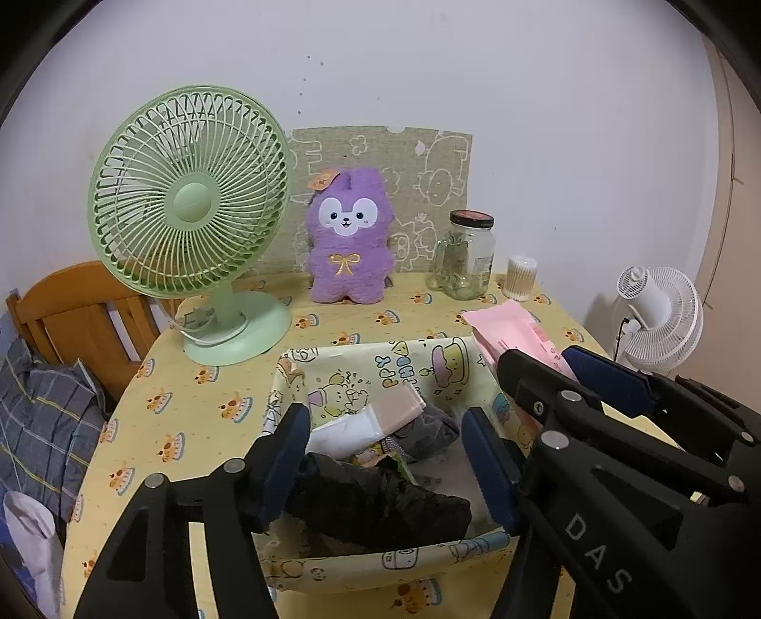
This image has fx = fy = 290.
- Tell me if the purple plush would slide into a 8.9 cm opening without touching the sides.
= no
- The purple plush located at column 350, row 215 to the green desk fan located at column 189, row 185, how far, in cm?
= 26.2
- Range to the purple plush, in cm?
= 41.4
